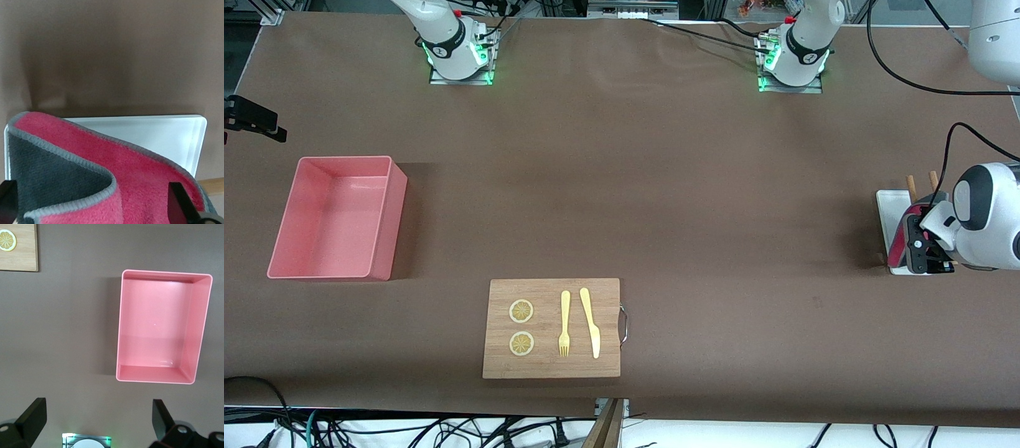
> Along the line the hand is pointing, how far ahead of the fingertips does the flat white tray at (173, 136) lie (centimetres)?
Around 15.3 centimetres
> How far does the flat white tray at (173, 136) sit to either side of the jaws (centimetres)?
Right 9.0 centimetres
